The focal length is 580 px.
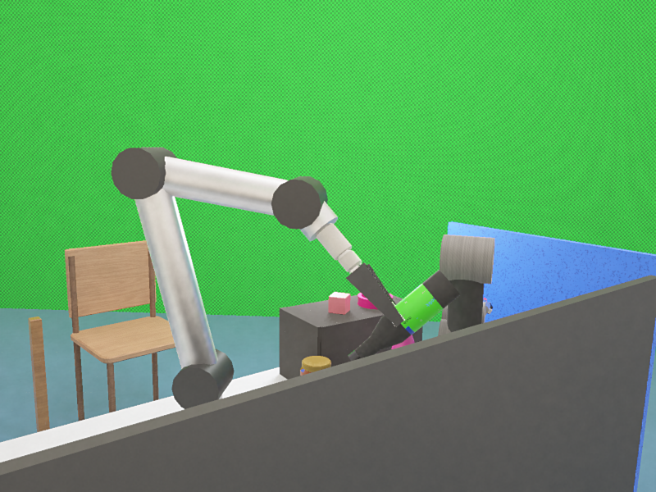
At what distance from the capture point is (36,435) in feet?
3.99

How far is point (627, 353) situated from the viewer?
1126 mm

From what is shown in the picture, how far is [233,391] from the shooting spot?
1442mm

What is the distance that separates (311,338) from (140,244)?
5.562 ft

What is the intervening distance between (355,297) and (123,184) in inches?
30.94

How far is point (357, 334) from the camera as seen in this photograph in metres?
1.44

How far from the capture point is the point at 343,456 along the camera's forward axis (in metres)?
0.68

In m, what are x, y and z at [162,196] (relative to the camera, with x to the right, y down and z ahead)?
(-0.303, -0.091, 1.067)

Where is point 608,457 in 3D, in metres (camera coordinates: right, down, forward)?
(0.551, 0.415, 1.145)

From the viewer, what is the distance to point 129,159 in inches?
40.69

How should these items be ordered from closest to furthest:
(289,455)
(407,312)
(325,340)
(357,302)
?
(289,455), (407,312), (325,340), (357,302)

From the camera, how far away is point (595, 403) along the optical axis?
1.07 meters

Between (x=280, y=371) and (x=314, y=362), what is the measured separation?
0.871ft

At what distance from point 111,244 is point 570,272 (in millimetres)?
2034

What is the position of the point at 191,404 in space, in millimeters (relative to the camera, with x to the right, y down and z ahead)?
(-259, 302, 1106)

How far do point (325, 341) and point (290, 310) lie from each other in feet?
0.52

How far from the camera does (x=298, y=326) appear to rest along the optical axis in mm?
1446

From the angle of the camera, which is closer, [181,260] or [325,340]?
[181,260]

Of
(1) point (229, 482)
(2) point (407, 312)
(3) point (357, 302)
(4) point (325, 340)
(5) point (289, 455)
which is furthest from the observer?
(3) point (357, 302)

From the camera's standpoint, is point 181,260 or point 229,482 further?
point 181,260

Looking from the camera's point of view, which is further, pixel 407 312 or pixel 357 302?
pixel 357 302

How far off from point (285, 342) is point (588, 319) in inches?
30.02

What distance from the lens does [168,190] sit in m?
1.07
